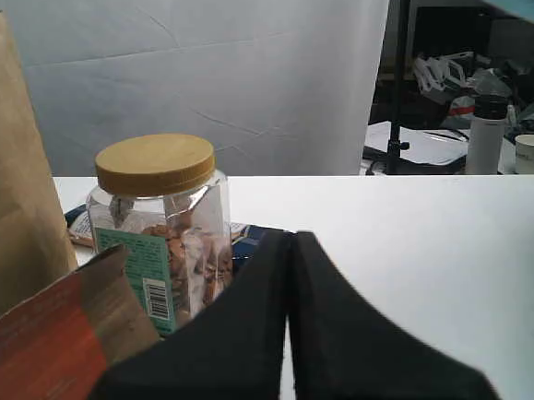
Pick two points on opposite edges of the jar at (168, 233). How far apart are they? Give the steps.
Physical size ≈ 11.8 cm
Edges: (94, 240), (229, 228)
Size in pixels = √((229 − 94)² + (240 − 228)²) = 136 px
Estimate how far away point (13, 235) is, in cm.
35.4
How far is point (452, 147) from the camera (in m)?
1.136
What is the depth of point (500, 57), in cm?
333.9
